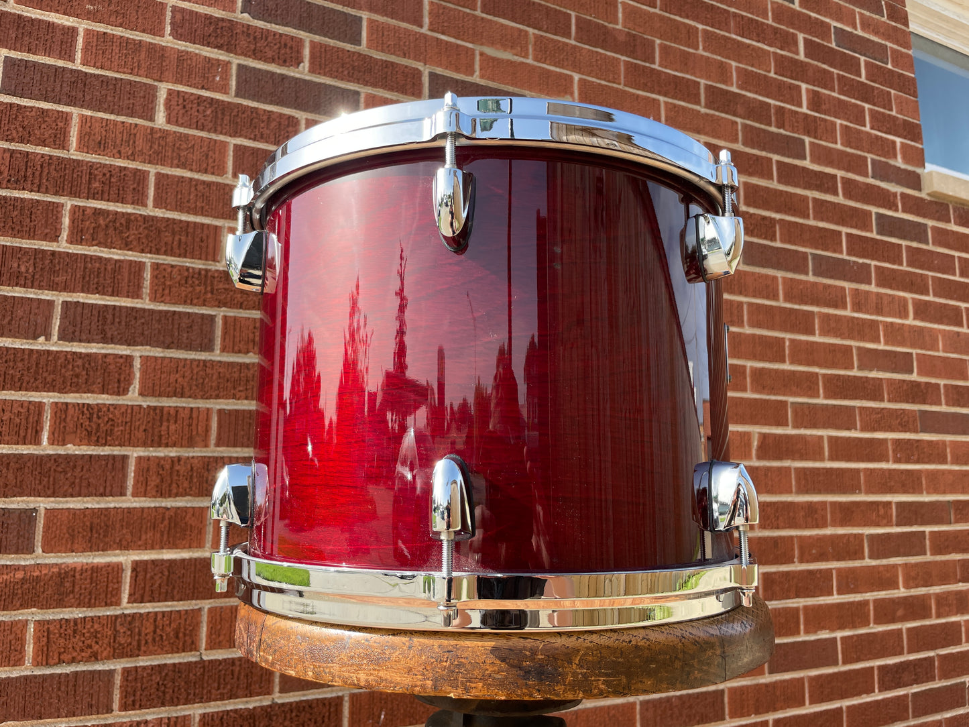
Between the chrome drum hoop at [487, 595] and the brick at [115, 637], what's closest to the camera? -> The chrome drum hoop
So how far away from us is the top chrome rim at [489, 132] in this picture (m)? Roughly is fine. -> 0.62 meters
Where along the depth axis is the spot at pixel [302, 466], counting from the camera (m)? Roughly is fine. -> 0.65 meters
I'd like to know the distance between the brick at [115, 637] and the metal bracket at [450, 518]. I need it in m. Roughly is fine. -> 0.45 meters
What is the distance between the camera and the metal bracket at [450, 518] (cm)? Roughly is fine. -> 58 centimeters
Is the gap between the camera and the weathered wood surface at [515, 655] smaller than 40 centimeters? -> Nope
